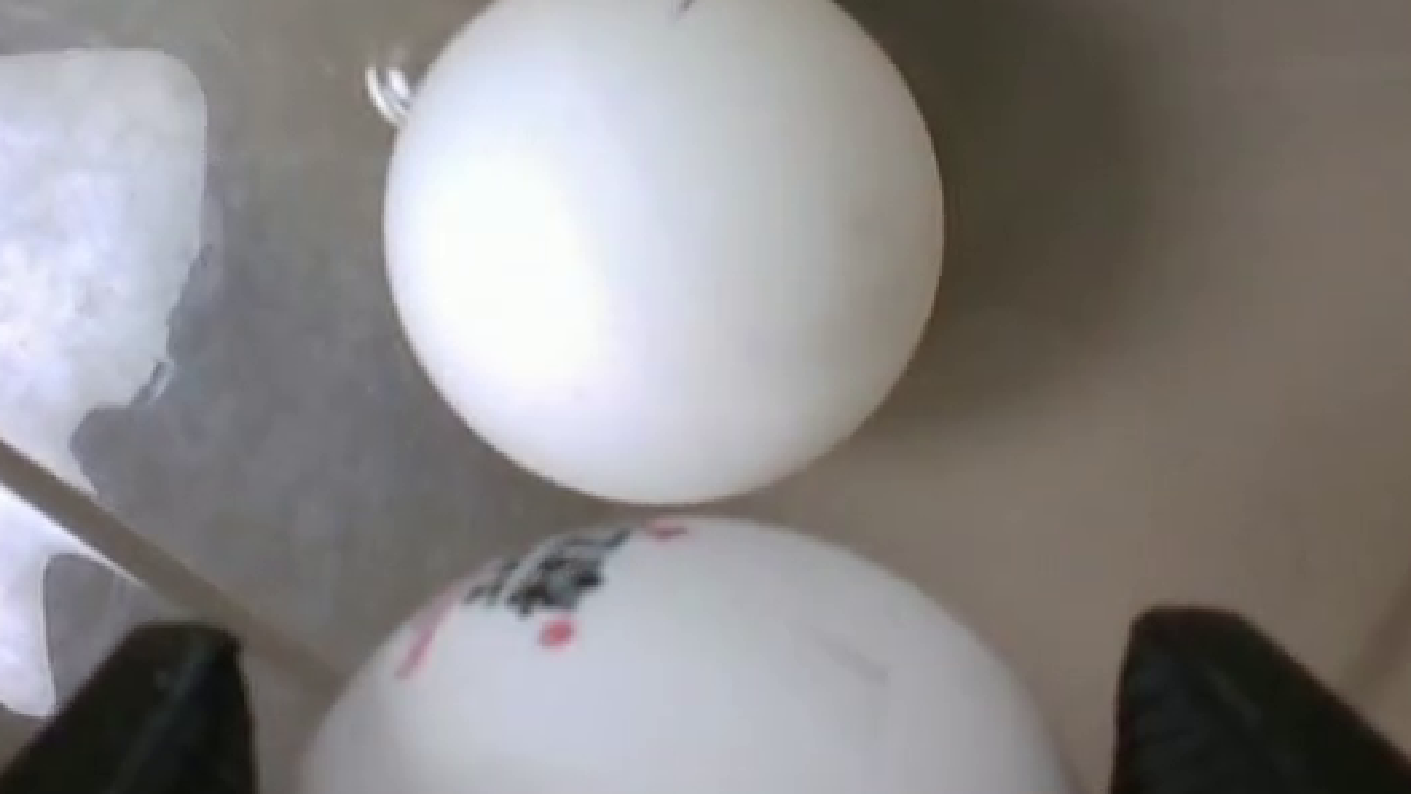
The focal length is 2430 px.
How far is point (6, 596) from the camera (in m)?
0.211
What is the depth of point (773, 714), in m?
0.101
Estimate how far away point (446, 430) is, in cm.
20.2
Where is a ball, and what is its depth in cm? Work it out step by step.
Pixel: (669, 223)
Edges: (390, 171), (934, 280)
Size in the image = sqrt((934 - 390)**2 + (280 - 171)**2) = 555 px
Physical size ~ 3.9 cm
Distance = focal length * physical size / size in the image = 2430 * 3.9 / 555 = 17.1 cm
